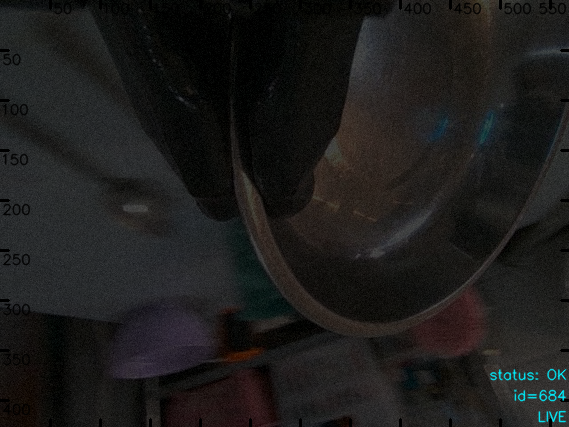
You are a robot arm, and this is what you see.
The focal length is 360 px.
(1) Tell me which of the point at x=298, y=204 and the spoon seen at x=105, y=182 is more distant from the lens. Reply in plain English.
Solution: the spoon seen at x=105, y=182
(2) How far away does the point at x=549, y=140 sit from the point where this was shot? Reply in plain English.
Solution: About 6.2in from the camera.
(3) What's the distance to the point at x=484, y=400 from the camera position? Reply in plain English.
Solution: Around 33.6in.
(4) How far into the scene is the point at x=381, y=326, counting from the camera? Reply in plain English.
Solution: Somewhere near 4.9in.
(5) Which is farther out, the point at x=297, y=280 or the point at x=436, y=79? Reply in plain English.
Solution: Looks like the point at x=436, y=79.
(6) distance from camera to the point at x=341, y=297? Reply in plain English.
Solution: I'd say 4.8in.
